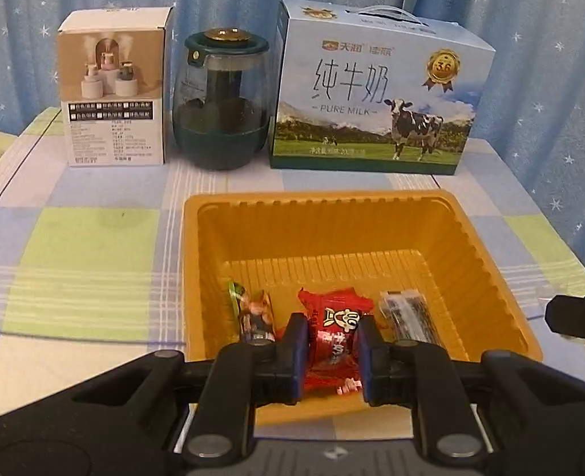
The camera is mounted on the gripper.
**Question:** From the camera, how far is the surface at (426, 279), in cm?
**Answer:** Depth: 42.9 cm.

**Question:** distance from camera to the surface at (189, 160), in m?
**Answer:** Depth: 0.550 m.

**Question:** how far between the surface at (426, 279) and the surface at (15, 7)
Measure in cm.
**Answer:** Around 109.5 cm, point to point.

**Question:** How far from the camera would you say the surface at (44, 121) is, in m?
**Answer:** Somewhere near 0.592 m.

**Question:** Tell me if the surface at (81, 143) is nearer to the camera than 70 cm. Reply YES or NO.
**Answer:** YES.

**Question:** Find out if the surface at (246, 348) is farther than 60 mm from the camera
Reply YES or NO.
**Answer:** YES.

